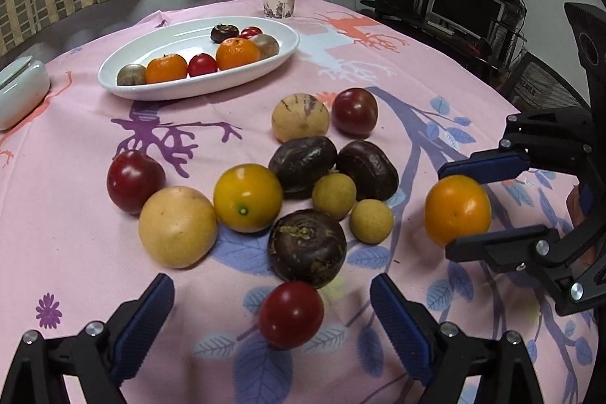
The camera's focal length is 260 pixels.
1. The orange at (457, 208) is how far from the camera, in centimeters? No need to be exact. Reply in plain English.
The z-distance from the camera to the orange at (457, 208) is 10 cm.
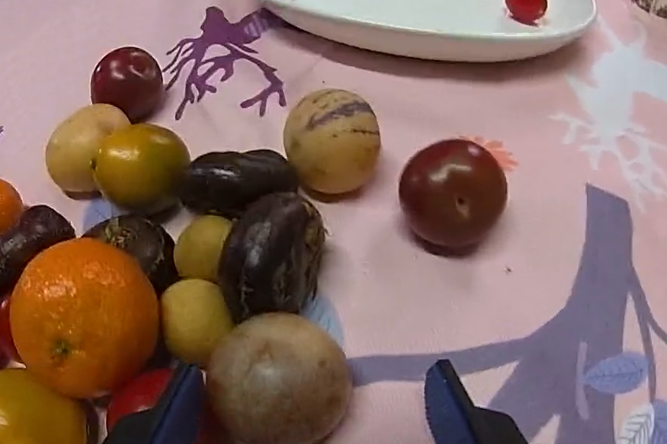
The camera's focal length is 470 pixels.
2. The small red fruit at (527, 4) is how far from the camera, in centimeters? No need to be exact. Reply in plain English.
The z-distance from the camera to the small red fruit at (527, 4) is 26 cm.
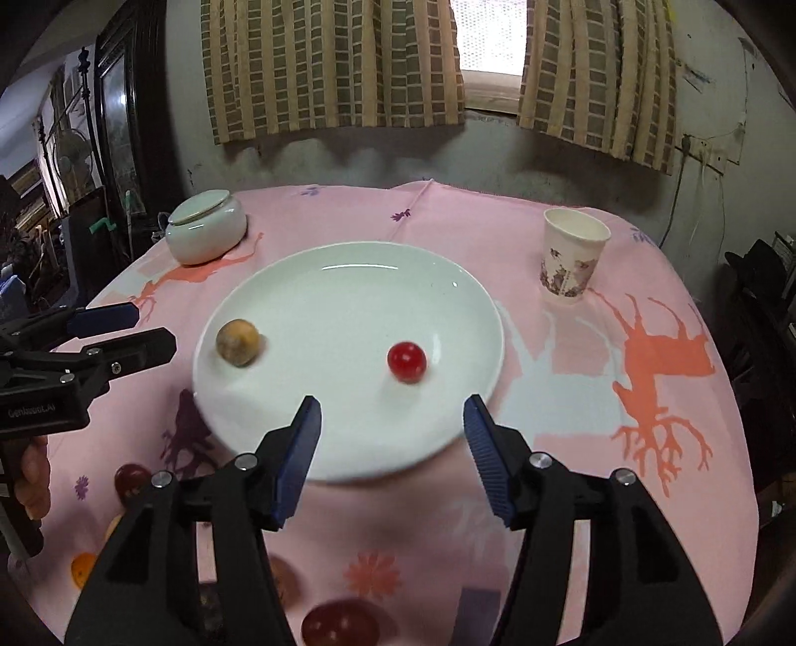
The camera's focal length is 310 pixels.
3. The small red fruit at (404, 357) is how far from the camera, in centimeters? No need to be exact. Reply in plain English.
The z-distance from the camera to the small red fruit at (404, 357) is 21 cm.
